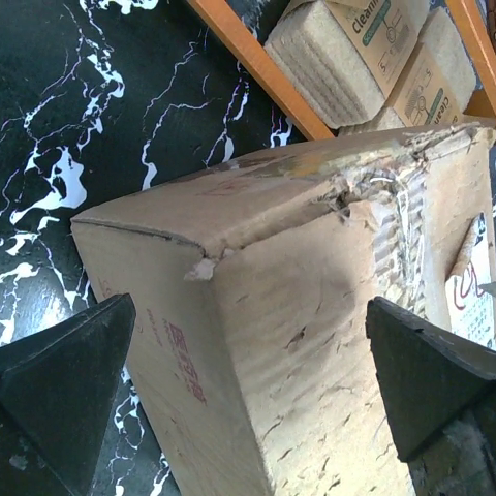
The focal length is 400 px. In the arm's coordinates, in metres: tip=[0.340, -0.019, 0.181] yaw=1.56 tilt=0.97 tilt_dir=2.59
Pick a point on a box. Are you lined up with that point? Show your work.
Box: pixel (252, 264)
Going straight down, the gripper lands at: (247, 303)
Offset right in the picture ~ -0.012 m
Offset up in the picture ~ 0.017 m
Picture right, in the arm's axes = (cos(yaw), sin(yaw)) = (cos(1.56), sin(1.56)) = (0.011, 1.000)
Picture up, in the arm's axes = (-sin(yaw), cos(yaw)) = (-1.000, 0.011)
Move = offset right * picture right + offset up * picture up = -0.012 * (0.011, 1.000) + 0.017 * (-1.000, 0.011) = (-0.017, -0.012) m
Target = tip + move = (0.340, -0.019) + (-0.017, -0.012) = (0.323, -0.031) m
Distance to move = sqrt((-0.017)**2 + (-0.012)**2) = 0.021 m
Lined up (within 0.02 m)? 0.021 >= 0.02, so no
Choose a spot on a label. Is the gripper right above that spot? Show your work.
Label: pixel (422, 100)
Going straight down, the gripper lands at: (247, 303)
Offset right in the picture ~ 0.267 m
Offset up in the picture ~ 0.144 m
Picture right, in the arm's axes = (cos(yaw), sin(yaw)) = (cos(1.56), sin(1.56)) = (0.011, 1.000)
Picture up, in the arm's axes = (-sin(yaw), cos(yaw)) = (-1.000, 0.011)
Move = offset right * picture right + offset up * picture up = 0.267 * (0.011, 1.000) + 0.144 * (-1.000, 0.011) = (-0.141, 0.269) m
Target = tip + move = (0.340, -0.019) + (-0.141, 0.269) = (0.199, 0.250) m
Distance to move = sqrt((-0.141)**2 + 0.269**2) = 0.304 m
Lined up (within 0.02 m)? 0.304 >= 0.02, so no
